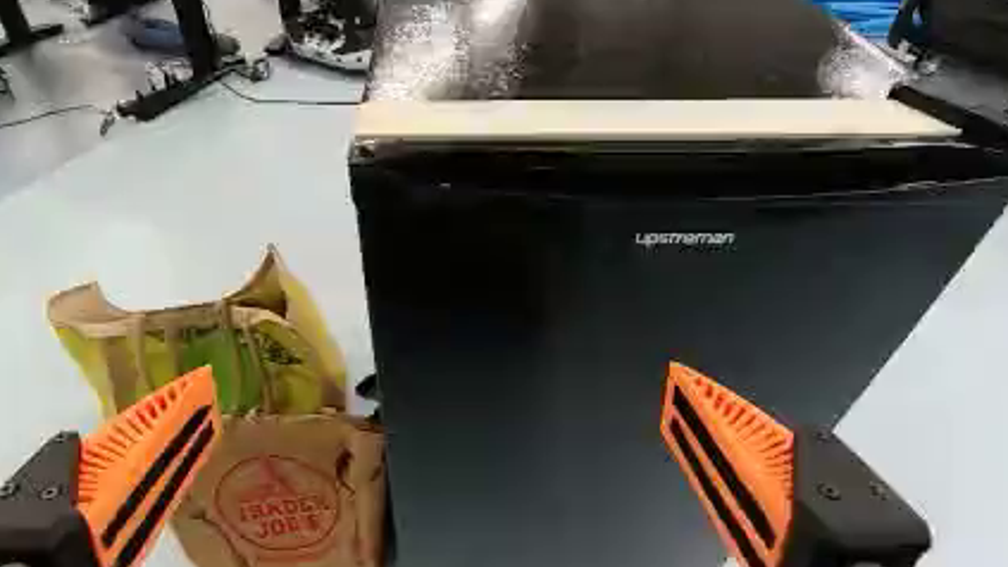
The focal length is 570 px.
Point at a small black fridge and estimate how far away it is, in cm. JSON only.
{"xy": [616, 179], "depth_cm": 37.5}
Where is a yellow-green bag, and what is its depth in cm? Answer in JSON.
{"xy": [265, 341], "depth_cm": 99.6}
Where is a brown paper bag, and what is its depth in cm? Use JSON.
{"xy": [282, 513], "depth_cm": 80.9}
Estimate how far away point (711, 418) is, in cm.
14.9
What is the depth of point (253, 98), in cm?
217.3
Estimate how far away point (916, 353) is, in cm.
122.3
